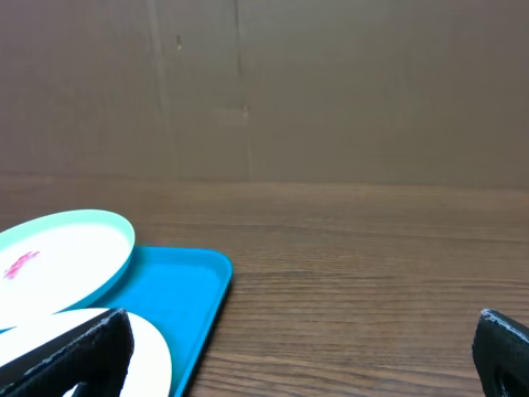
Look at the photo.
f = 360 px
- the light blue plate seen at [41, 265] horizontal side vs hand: left
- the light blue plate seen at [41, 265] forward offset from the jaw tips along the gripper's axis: 10.2 inches
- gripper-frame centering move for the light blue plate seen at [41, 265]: 11.7 inches left, 6.5 inches down
